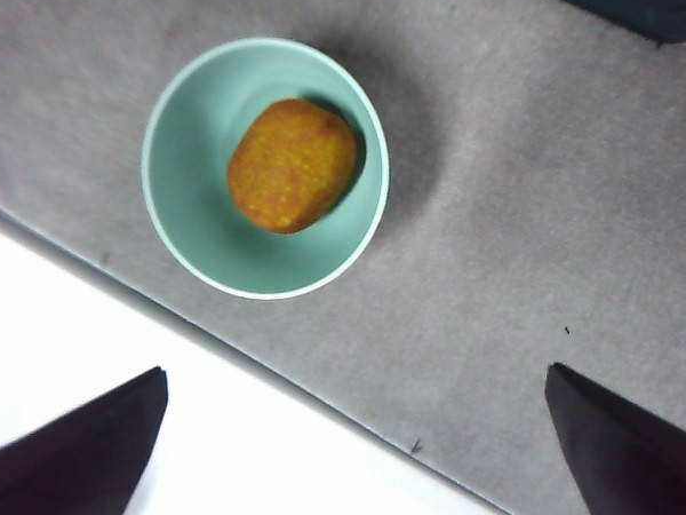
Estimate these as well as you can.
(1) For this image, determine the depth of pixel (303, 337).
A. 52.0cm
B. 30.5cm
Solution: B.
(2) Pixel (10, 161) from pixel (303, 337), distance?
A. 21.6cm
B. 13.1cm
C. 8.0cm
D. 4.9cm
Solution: A.
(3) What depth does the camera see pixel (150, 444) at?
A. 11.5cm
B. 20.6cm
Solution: A.
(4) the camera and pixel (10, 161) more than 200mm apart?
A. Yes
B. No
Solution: A.
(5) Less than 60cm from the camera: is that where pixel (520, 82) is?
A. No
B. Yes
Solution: B.
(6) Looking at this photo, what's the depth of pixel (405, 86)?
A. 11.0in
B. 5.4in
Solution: A.
